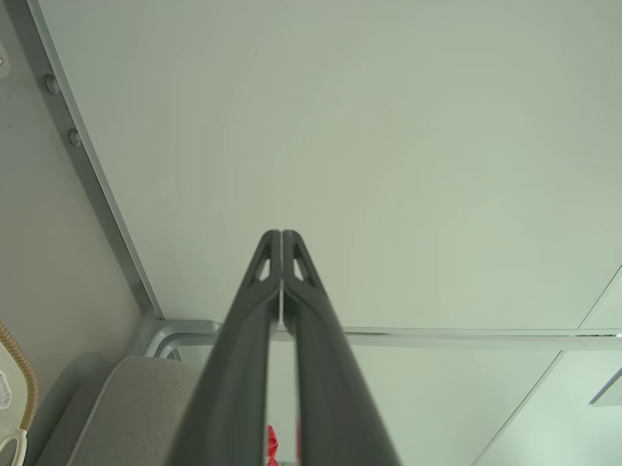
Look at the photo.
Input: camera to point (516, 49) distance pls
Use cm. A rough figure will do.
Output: 48 cm
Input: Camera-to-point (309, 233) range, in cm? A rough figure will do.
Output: 71 cm
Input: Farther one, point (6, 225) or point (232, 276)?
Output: Point (232, 276)
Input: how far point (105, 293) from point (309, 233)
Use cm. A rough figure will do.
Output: 54 cm
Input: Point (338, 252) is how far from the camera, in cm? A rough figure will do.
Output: 74 cm
